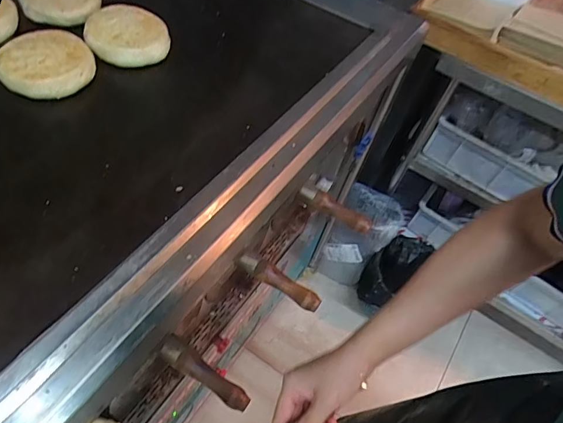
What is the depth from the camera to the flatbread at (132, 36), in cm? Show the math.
Edges: (83, 36), (170, 36)
Physical size across the view ~ 13.1 cm
Size in the image = 170 - 83 = 87 px
Focal length ~ 420 px
Distance from the camera = focal length * physical size / size in the image = 420 * 13.1 / 87 = 63.2 cm
